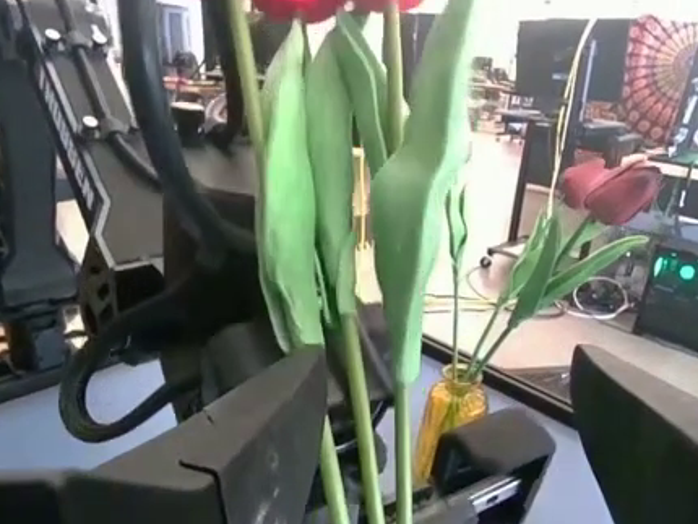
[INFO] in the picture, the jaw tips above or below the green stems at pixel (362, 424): above
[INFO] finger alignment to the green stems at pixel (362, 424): left: 0.9 in and down: 1.2 in
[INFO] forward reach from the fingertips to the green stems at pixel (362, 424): 0.9 in
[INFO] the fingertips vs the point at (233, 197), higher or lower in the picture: lower
